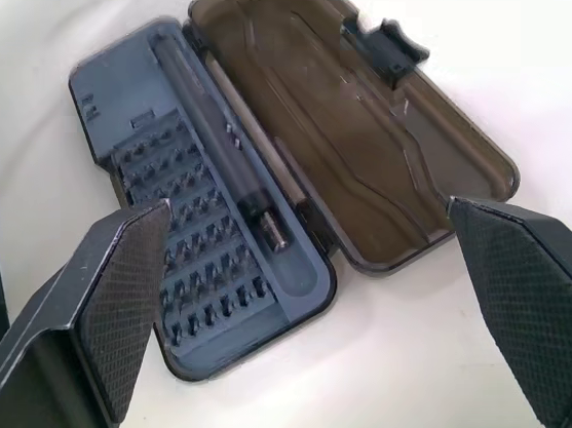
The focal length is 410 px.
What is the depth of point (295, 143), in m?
0.215
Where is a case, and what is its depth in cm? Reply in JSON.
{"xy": [293, 134], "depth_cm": 21.8}
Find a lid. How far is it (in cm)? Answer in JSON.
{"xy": [379, 148], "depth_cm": 20.3}
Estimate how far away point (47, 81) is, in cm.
29.4
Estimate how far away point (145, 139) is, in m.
0.232
